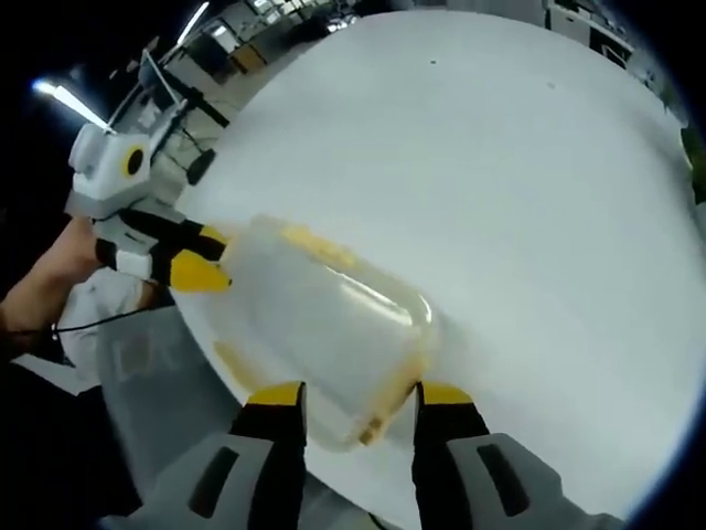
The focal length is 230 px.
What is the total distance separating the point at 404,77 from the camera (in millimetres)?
279

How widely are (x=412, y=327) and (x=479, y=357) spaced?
61mm

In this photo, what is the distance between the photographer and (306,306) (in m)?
0.206

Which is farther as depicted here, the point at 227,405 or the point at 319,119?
the point at 319,119

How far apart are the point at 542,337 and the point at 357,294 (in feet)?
0.528

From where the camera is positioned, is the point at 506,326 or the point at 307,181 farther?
the point at 307,181

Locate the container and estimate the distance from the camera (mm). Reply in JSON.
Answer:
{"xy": [320, 331], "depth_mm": 195}

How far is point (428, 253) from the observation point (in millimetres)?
195

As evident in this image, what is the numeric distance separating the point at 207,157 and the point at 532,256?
0.628 metres

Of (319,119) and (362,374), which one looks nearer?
(362,374)

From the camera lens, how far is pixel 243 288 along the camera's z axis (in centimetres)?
26.0

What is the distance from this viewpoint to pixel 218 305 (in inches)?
10.86

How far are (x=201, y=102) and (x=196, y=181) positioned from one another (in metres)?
0.417

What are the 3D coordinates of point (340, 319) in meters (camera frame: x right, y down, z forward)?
(-0.014, 0.039, 0.190)

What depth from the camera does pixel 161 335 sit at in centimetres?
27.6

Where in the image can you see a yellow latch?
[376,421]

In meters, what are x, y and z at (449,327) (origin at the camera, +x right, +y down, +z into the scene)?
(0.074, 0.044, 0.173)

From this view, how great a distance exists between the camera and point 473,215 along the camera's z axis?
0.188 m

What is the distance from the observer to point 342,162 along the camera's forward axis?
26.1cm
